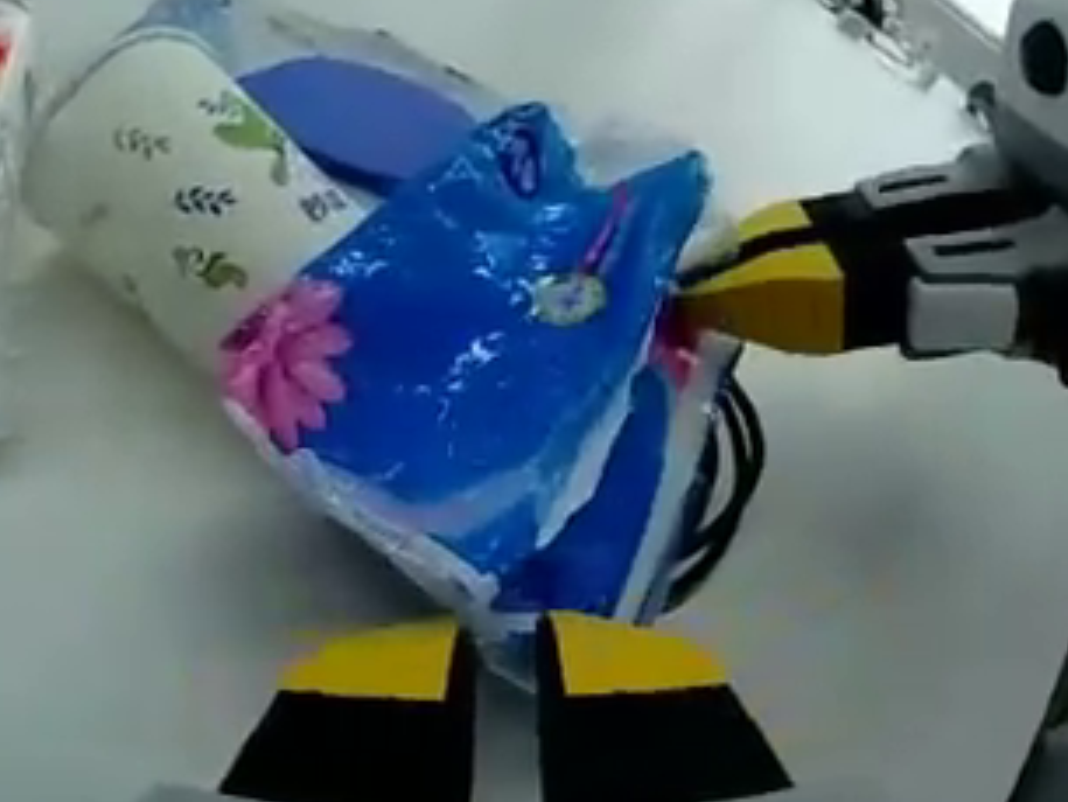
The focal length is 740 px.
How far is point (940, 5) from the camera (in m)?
1.930
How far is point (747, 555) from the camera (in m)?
0.214
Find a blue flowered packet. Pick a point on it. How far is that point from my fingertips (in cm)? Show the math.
Where the fingertips would meet: pixel (493, 580), depth: about 12.4 cm
Blue flowered packet: pixel (460, 372), depth: about 14.6 cm
Ahead = object depth - fingertip depth = 14.6 - 12.4 = 2.2 cm
Right of the fingertips: about -0.7 cm
Down from the fingertips: about -3.5 cm
Total distance = sqrt(ahead^2 + right^2 + down^2) = sqrt(2.2^2 + (-0.7)^2 + (-3.5)^2) = 4.2 cm
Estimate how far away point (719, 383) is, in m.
0.211
